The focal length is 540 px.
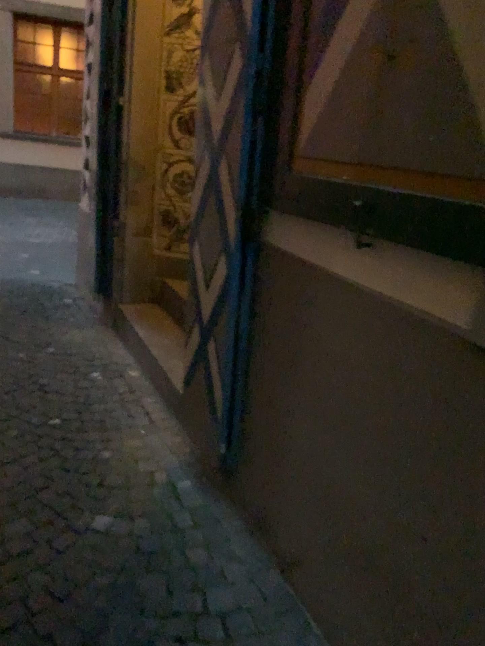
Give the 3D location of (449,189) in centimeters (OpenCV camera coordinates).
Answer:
(38, -23, 100)

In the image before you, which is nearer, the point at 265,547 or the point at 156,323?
the point at 265,547

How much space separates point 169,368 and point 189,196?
1272mm

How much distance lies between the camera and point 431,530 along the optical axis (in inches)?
43.3

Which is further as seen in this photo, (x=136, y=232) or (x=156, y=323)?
(x=136, y=232)

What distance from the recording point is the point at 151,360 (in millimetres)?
2959

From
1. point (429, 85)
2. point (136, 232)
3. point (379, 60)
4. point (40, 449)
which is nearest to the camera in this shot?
point (429, 85)

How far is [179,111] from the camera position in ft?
10.9

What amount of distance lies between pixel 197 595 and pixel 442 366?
1.04 metres

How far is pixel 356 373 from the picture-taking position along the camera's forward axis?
1.31 metres

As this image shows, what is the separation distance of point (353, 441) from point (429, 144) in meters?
0.71

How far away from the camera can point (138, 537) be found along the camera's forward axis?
180 centimetres

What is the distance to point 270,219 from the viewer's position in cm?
164

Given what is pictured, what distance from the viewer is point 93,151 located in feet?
11.0

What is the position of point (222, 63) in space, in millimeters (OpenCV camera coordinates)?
(-59, -771, 1653)

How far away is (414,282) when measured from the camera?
1.13m

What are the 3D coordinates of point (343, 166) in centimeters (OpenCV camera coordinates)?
(24, -35, 128)

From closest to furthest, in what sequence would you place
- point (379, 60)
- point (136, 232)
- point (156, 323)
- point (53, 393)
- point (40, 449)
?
point (379, 60) < point (40, 449) < point (53, 393) < point (156, 323) < point (136, 232)

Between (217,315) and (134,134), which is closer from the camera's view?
(217,315)

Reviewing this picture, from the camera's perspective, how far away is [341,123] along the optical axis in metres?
1.28

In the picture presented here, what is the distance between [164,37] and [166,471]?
2.48m

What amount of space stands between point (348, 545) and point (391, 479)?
27 centimetres

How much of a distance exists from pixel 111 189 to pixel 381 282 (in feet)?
8.59
